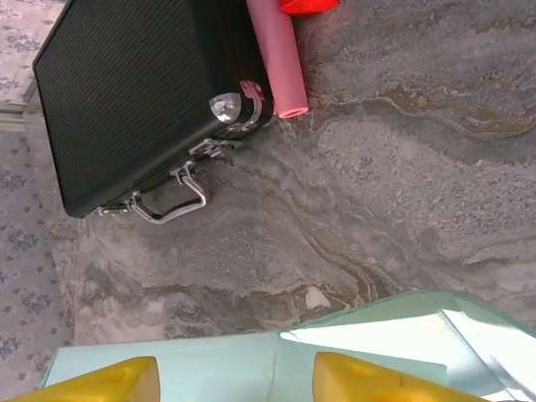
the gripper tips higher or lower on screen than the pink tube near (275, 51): lower
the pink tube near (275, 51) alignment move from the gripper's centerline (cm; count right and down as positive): [3.0, -7.0]
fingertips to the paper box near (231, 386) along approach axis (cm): 3.2
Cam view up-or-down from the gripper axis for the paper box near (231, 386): down
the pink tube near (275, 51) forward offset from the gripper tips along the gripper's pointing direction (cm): 22.2
